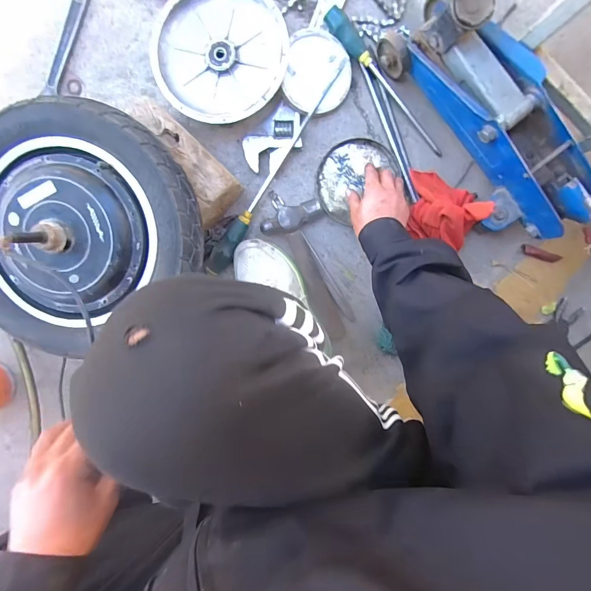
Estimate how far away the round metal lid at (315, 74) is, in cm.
57.0
